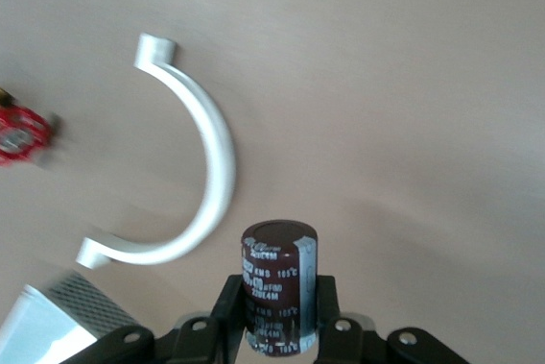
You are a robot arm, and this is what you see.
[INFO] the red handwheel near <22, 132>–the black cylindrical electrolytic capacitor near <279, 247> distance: 10.6 in
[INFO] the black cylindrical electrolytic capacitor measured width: 1.1 in
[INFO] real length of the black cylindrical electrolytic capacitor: 2.1 in
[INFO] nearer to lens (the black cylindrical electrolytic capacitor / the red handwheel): the black cylindrical electrolytic capacitor
